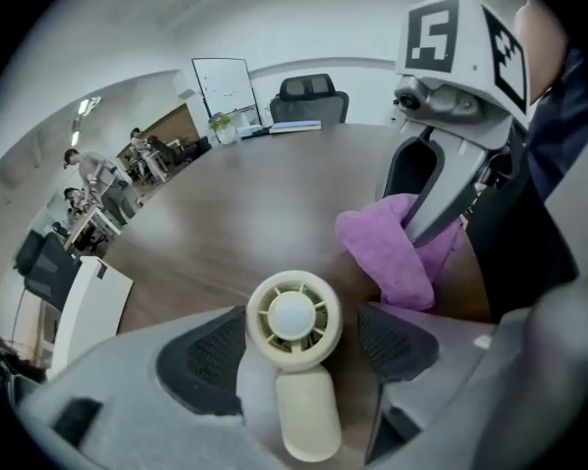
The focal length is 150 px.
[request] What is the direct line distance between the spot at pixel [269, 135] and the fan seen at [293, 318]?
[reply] 0.657 metres.
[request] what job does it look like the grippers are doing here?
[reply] it looks like one gripper is holding an object while the other wipes with a cloth.
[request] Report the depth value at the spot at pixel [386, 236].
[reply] 0.095 metres.
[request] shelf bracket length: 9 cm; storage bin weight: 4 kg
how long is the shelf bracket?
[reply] 9 cm
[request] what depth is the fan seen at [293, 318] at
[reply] 0.093 metres.
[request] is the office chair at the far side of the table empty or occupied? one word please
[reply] empty
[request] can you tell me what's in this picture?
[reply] a wide-angle view of a round brown table in an office-like room, with two grippers, a small cream handheld fan, a purple cloth, an office chair, a whiteboard and some people in the background.
